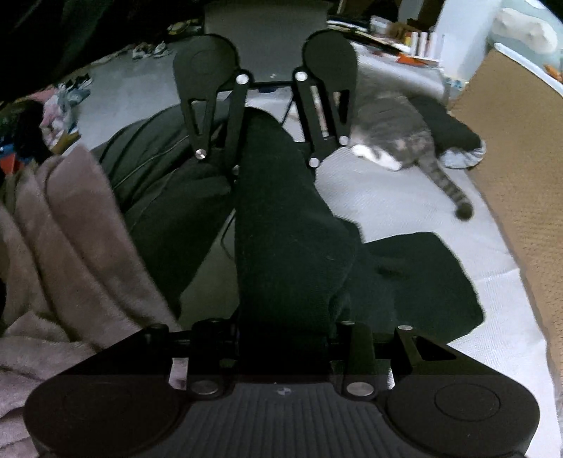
Question: is the spot at pixel 412,80 further away than 93 centimetres from cam
Answer yes or no.
Answer: No.

Question: Which sits in front relative to the camera, the spot at pixel 453,445 or the spot at pixel 368,56? Reply in plain English.
Answer: Looks like the spot at pixel 453,445.

Question: Which is farther away in this picture, the spot at pixel 388,68 or the spot at pixel 417,320? Reply in plain English.
Answer: The spot at pixel 388,68 is further away.

Question: what depth is the spot at pixel 475,98 at
Reply in plain English.
Answer: 56.0 centimetres from the camera.

Question: How far into the scene is the spot at pixel 442,140, counting from the camera? Reply in plain English.
Answer: Roughly 52.5 centimetres from the viewpoint.

Question: I want to know how far the spot at pixel 475,98 is from the spot at pixel 412,80. Reply in plain English.
Answer: Somewhere around 25.0 centimetres.

